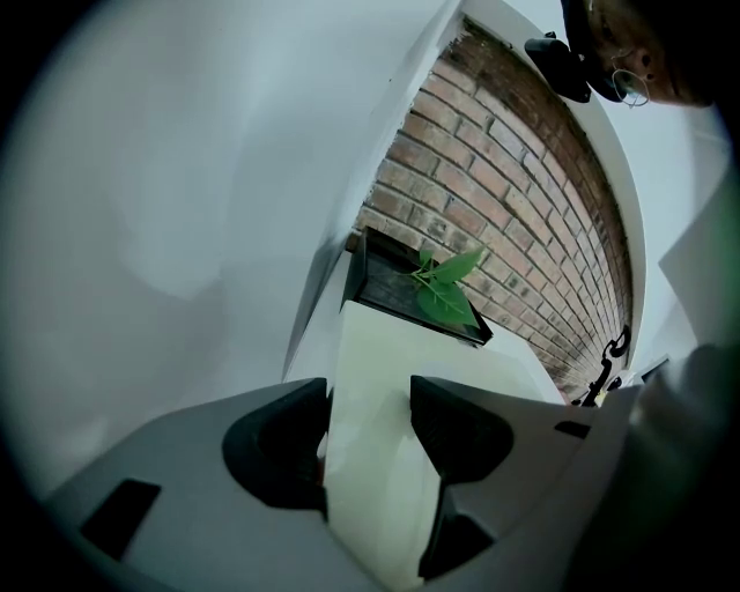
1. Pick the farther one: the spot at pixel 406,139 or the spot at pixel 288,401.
spot at pixel 406,139
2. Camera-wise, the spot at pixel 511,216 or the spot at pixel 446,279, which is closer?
spot at pixel 446,279
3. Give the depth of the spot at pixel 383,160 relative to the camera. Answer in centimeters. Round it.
34
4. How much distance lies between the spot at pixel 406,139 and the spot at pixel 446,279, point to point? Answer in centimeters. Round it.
34
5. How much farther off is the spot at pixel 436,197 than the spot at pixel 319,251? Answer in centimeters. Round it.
11
